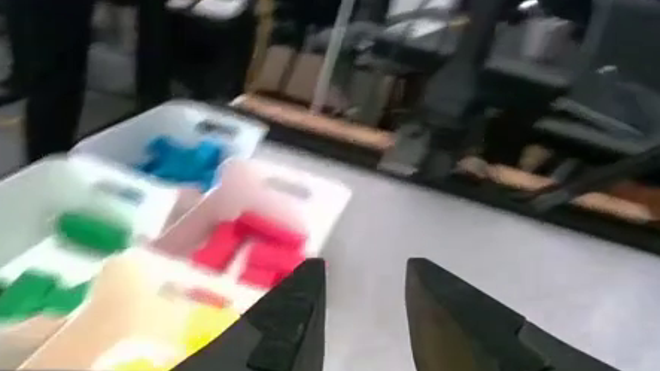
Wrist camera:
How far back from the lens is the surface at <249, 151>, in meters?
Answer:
Maybe 0.602 meters.
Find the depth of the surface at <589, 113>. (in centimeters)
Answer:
The depth is 98.6 centimeters.
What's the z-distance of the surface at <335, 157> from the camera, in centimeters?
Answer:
The camera is 75.6 centimeters from the surface at <335, 157>.
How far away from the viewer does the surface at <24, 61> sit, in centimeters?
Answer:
It's 152.7 centimeters away.
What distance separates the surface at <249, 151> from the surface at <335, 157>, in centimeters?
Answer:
Just about 18.9 centimeters.
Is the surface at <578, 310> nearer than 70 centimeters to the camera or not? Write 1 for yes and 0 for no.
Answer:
1
